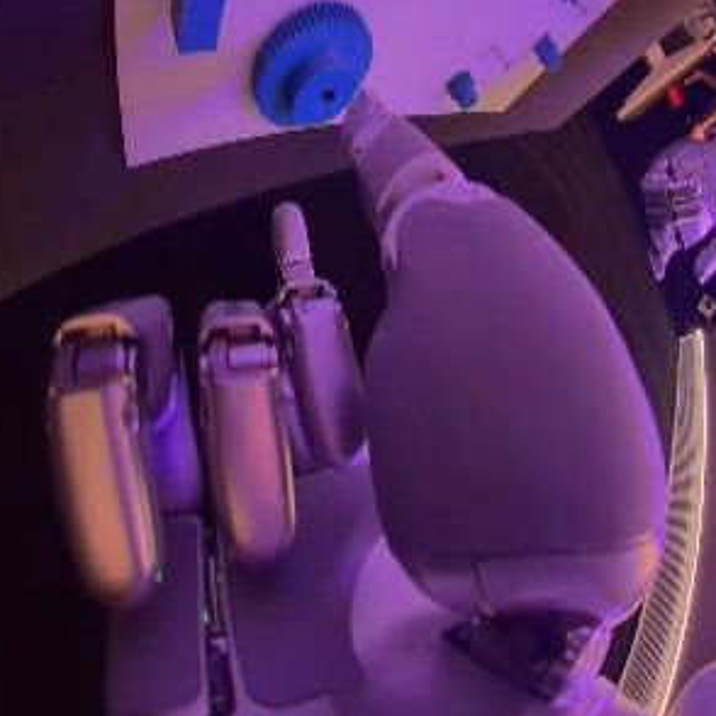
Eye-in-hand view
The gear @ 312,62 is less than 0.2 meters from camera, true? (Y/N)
Y
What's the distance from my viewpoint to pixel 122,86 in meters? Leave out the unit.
0.091
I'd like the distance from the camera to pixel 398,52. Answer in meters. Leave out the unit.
0.158
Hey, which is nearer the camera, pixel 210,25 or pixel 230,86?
pixel 210,25
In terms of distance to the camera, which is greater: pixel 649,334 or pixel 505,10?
pixel 649,334
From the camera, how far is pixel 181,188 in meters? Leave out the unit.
0.188
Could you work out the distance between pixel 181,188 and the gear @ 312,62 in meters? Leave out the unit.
0.124
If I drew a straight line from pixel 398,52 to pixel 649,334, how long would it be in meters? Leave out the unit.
2.078
